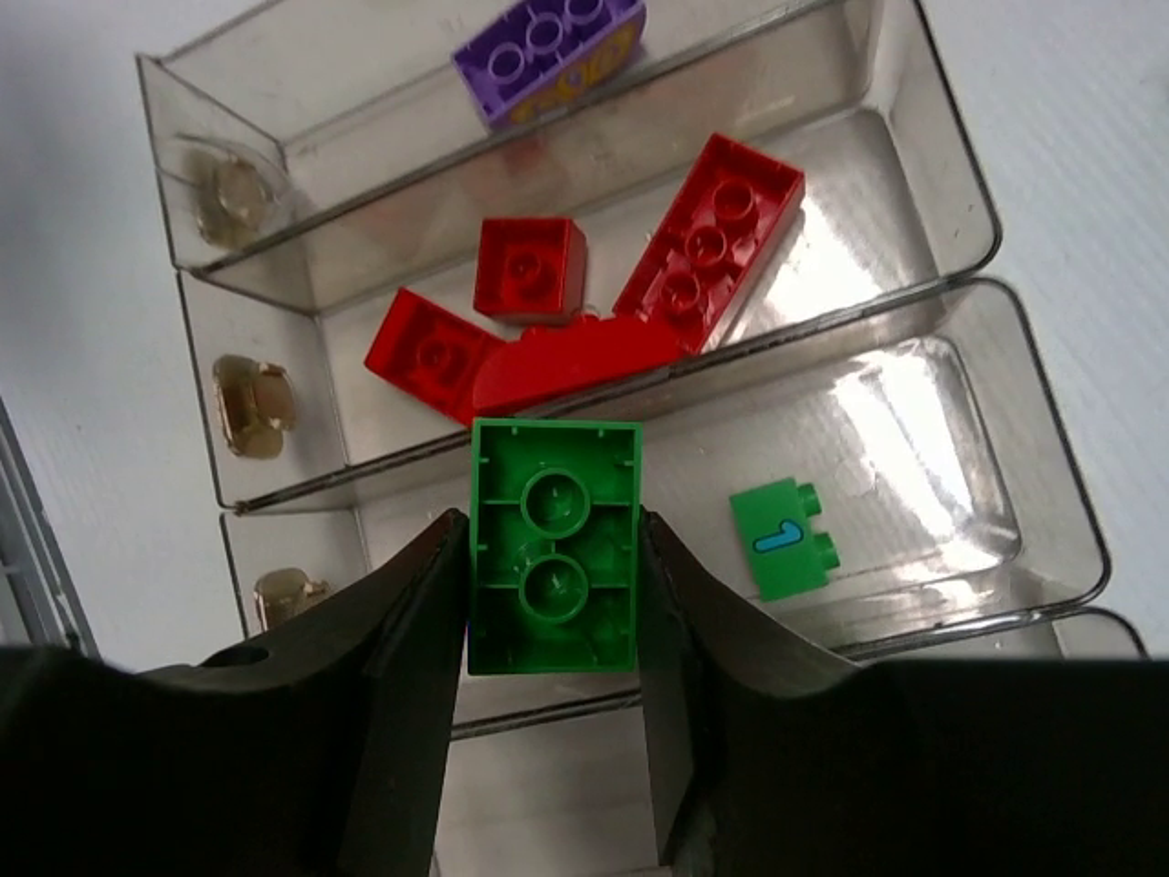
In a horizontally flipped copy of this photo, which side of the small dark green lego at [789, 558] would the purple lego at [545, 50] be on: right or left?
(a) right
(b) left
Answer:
a
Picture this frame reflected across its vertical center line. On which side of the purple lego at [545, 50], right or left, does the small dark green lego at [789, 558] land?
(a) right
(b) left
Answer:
b
